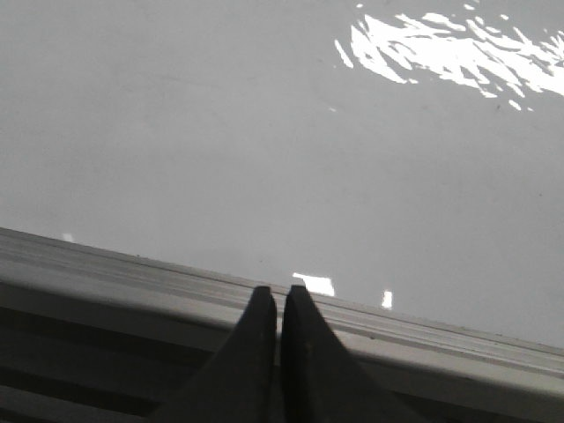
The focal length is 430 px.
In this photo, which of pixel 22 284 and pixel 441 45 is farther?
pixel 441 45

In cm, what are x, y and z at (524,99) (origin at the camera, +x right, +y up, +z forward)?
(10.4, 4.1, 18.8)

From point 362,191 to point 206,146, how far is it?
6.8 cm

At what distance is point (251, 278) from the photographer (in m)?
0.176

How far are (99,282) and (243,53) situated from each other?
0.359 feet

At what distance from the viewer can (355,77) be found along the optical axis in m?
0.186

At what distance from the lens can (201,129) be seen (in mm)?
181

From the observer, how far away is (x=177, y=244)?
6.94 inches

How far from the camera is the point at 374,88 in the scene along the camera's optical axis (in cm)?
18.6

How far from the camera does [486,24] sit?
0.624 feet

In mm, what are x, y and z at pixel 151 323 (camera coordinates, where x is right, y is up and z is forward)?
(-51, -51, 170)

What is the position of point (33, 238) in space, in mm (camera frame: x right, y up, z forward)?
(-99, -18, 173)

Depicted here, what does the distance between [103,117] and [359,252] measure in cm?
11.9

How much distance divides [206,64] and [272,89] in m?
0.030

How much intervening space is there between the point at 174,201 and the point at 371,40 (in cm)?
10.8

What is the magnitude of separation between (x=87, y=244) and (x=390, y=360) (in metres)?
0.128

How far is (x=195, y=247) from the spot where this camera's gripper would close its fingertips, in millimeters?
71

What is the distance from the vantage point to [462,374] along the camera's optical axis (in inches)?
6.68

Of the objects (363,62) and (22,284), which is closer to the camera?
(22,284)

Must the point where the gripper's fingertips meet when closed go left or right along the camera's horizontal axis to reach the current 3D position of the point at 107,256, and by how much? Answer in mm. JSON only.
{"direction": "left", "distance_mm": 69}

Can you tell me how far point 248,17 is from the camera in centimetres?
18.6

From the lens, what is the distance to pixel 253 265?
0.581 ft

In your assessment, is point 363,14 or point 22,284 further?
point 363,14

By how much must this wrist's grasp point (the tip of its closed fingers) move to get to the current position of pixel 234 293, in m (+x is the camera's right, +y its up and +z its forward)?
(-0.019, -0.007, 0.057)

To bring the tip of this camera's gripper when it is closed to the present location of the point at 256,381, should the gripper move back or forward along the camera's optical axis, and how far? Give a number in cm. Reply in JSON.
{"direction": "back", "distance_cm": 4.5}
